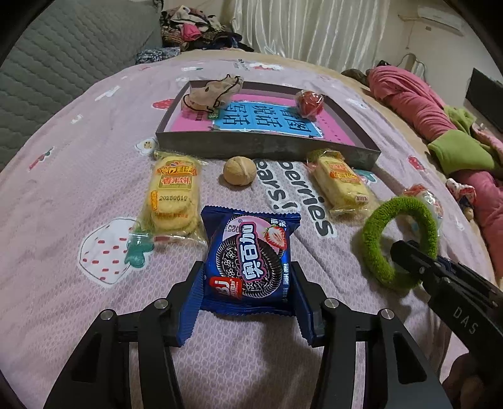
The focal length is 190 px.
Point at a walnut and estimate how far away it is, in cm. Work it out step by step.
Pixel: (240, 171)
Endpoints: (223, 171), (256, 171)
Span in pixels = 256 - 223 = 33 px
Actual span ≈ 3.3 cm
Depth = focal length × actual span / span in pixels = 190 × 3.3 / 33 = 19.0 cm
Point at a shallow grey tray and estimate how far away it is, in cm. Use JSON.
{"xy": [267, 148], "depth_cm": 21.5}
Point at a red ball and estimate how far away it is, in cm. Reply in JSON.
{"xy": [310, 102], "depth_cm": 28.1}
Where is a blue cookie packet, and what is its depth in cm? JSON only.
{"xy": [248, 252], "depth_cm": 11.4}
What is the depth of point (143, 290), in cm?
10.9
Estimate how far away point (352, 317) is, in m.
0.065
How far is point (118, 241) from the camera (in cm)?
12.8
